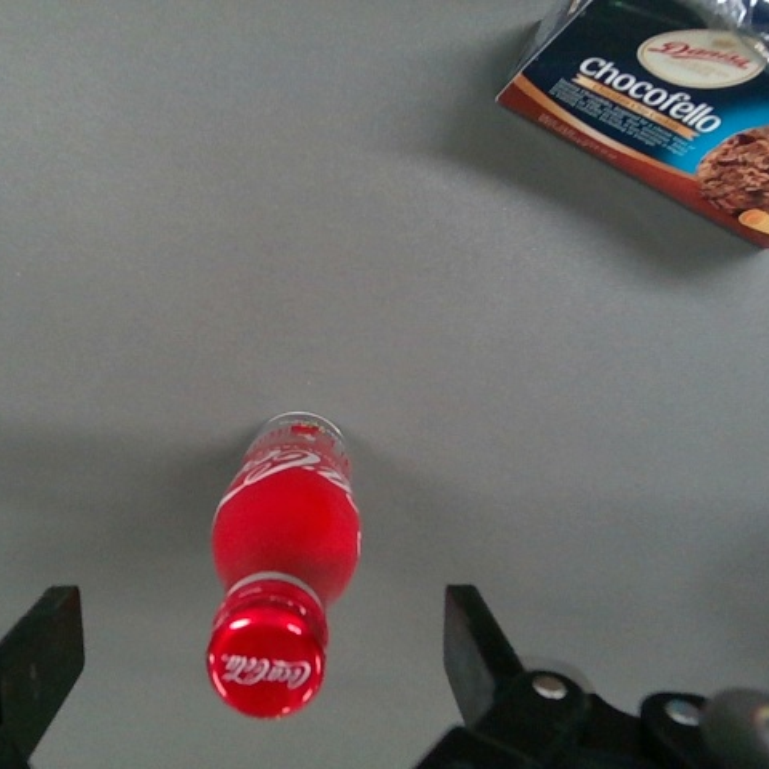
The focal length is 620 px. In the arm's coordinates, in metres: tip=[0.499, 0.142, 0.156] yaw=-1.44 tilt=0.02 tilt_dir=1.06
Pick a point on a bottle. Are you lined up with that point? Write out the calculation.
Bottle: at (287, 543)
Going straight down, the gripper lands at: (257, 597)
Gap right in the image ≈ 0.006 m
Gap up in the image ≈ 0.000 m
Image right, in the arm's axes = (cos(yaw), sin(yaw)) = (cos(-1.44), sin(-1.44)) = (0.130, -0.991)
Image up, in the arm's axes = (-sin(yaw), cos(yaw)) = (0.991, 0.130)
Move = gap right · image right + gap up · image up = 0.006 · (0.130, -0.991) + 0.000 · (0.991, 0.130) = (0.001, -0.006) m
Target = tip + move = (0.499, 0.142) + (0.001, -0.006) = (0.500, 0.136) m
Length of the move = √(0.001² + (-0.006)²) = 0.006 m
Lined up (within 0.02 m)? 0.006 < 0.02, so yes
